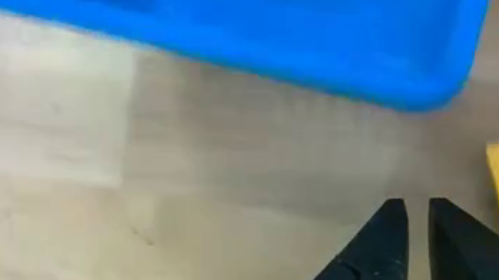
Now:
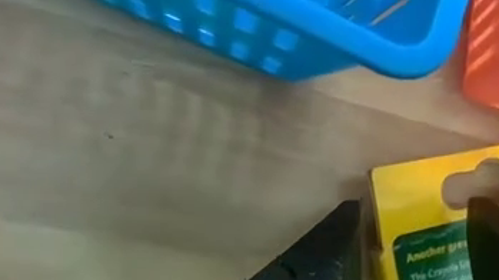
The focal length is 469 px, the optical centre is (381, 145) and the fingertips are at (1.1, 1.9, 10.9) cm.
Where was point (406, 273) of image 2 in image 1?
out of view
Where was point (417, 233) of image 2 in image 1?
out of view
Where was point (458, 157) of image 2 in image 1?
out of view
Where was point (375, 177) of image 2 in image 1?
[489, 154]
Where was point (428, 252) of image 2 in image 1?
out of view
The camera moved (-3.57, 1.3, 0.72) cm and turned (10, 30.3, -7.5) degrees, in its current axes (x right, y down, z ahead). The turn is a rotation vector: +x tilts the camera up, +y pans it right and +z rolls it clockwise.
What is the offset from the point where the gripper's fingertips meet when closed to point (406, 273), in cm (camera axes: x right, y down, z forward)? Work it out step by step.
Same point in image 1: out of view, so can't triangulate
Depth ≈ 10.9 cm
Right of the camera = (x − centre x) × depth ÷ focal length = (406 − 381) × 10.9 ÷ 469 = 0.6 cm
Down from the camera = (y − centre y) × depth ÷ focal length = (273 − 145) × 10.9 ÷ 469 = 3.0 cm
From the fingertips = (right, down, depth) − fingertips = (0.6, 3.0, 10.9) − (1.1, 1.9, 10.9) = (-0.5, 1.1, 0.0) cm
Would closing now pinch that exact spot? maybe
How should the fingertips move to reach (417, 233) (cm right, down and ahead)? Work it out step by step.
Same point in image 1: out of view, so can't triangulate
Depth ≈ 11.1 cm
Right of the camera = (x − centre x) × depth ÷ focal length = (417 − 381) × 11.1 ÷ 469 = 0.9 cm
Down from the camera = (y − centre y) × depth ÷ focal length = (233 − 145) × 11.1 ÷ 469 = 2.1 cm
From the fingertips = (right, down, depth) − fingertips = (0.9, 2.1, 11.1) − (1.1, 1.9, 10.9) = (-0.2, 0.2, 0.2) cm
Would closing now pinch that exact spot? yes
